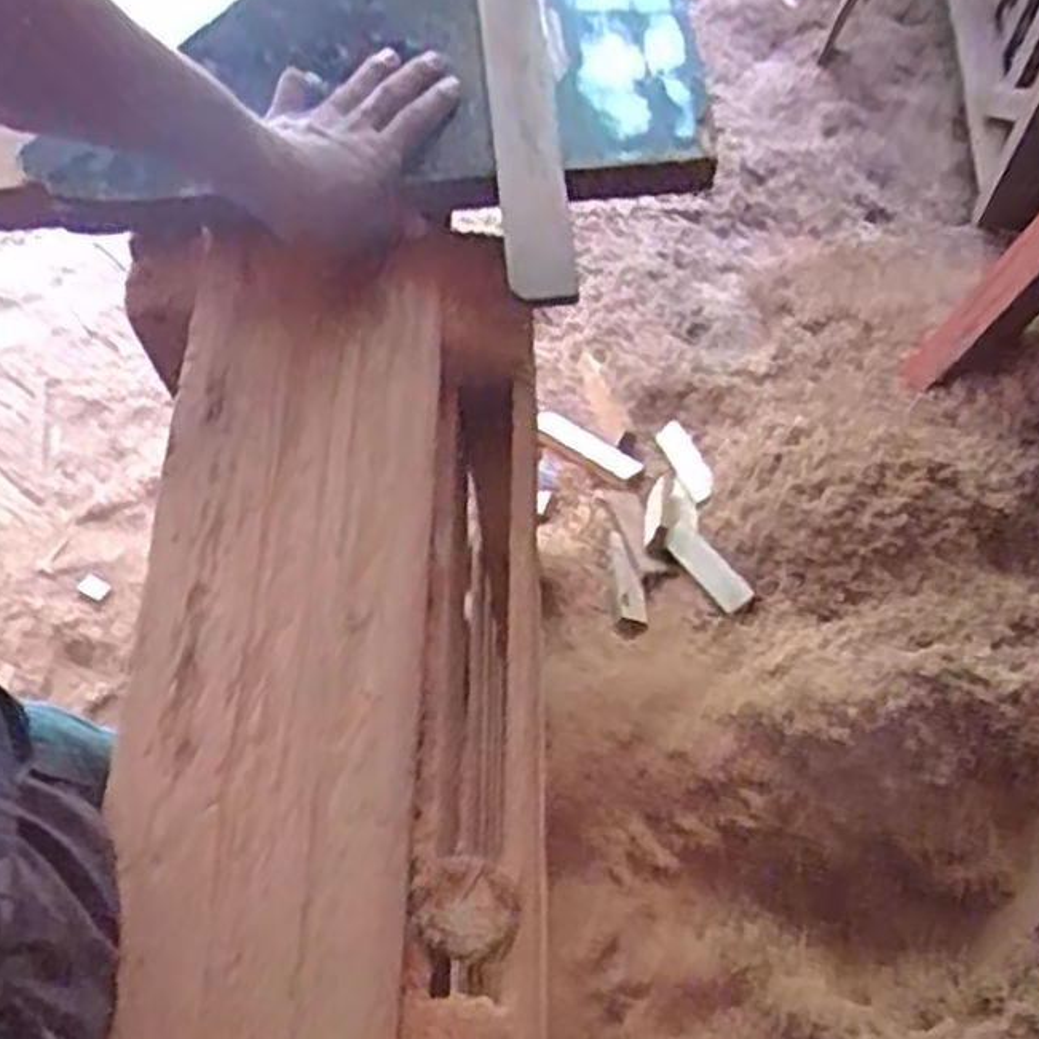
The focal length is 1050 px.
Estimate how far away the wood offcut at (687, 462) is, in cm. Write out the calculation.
Endpoints: (664, 425), (708, 500)
Real size ≈ 10.3 cm
Size in pixels = √((708 − 664)² + (500 − 425)²) = 87 px
Distance = focal length × real size / size in pixels = 1050 × 10.3 / 87 = 124.3 cm
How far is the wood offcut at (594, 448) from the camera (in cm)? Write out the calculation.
Endpoints: (536, 417), (640, 478)
Real size ≈ 15.4 cm
Size in pixels = √((640 − 536)² + (478 − 417)²) = 121 px
Distance = focal length × real size / size in pixels = 1050 × 15.4 / 121 = 133.6 cm
